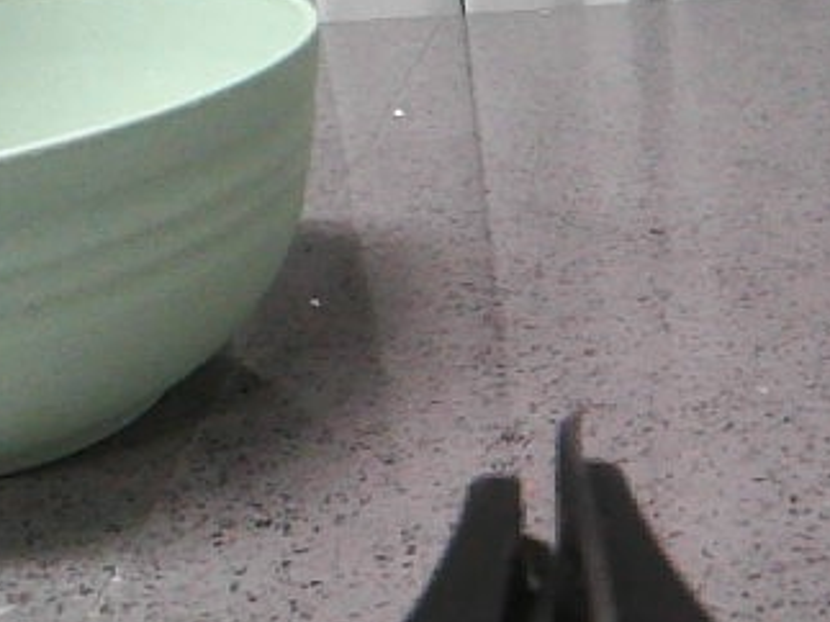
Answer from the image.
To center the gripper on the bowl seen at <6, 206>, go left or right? left
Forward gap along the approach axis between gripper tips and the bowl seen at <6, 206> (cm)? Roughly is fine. 13 centimetres
